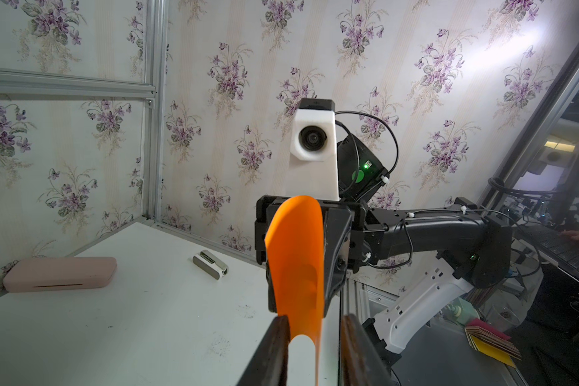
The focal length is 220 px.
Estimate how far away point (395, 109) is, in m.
0.636
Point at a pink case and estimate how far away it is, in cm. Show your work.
Location: (59, 273)
Endpoints: (59, 257), (60, 290)
Size in pixels = sqrt((60 - 59)^2 + (290 - 257)^2) = 33 px
Physical size ≈ 7.2 cm
Depth = focal length * physical size / size in pixels = 220 * 7.2 / 33 = 48.0 cm
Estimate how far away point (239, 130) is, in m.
0.706
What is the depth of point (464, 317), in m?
0.785
